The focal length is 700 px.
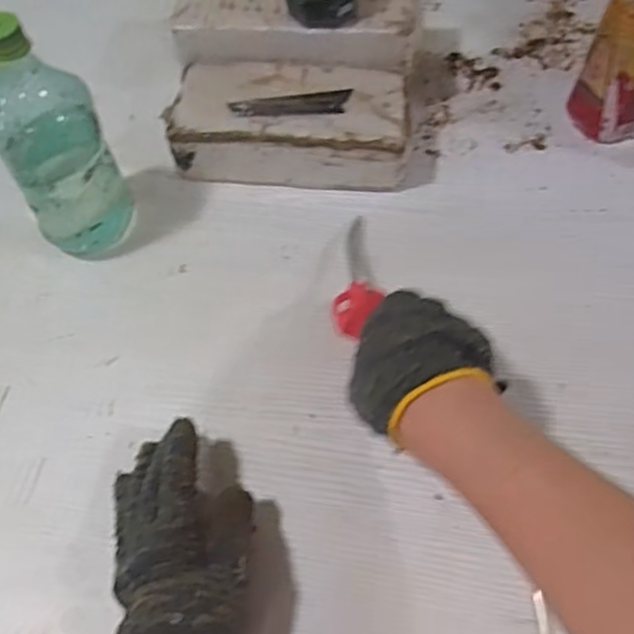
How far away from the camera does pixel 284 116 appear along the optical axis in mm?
599

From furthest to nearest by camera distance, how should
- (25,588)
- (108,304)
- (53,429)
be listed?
(108,304)
(53,429)
(25,588)

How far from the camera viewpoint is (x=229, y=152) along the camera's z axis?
2.000 feet

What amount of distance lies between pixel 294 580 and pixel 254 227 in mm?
294

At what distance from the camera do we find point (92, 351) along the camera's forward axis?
554mm

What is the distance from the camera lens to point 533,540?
315mm

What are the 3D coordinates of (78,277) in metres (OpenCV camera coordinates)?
(-0.202, -0.034, 0.589)

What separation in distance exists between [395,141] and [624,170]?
216mm

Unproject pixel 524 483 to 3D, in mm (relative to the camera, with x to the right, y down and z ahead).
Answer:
(95, 77, 326)

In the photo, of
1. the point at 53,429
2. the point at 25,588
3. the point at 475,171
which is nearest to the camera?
the point at 25,588

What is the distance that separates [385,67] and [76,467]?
1.394 ft

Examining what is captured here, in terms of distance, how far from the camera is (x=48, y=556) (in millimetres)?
475

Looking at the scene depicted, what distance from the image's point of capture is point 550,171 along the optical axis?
63.2 cm

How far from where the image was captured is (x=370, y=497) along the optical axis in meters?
0.484

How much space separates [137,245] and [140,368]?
0.119 metres

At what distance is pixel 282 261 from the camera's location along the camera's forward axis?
23.26 inches

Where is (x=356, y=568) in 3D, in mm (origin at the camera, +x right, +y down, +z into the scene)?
(26, 164, 463)

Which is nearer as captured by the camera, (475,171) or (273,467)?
(273,467)

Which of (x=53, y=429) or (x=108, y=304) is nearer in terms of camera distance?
(x=53, y=429)

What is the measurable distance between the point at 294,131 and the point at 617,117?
28.6 centimetres

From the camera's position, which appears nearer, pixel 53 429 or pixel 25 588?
pixel 25 588

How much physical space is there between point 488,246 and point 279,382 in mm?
213

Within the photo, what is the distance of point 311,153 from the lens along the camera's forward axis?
58.8cm
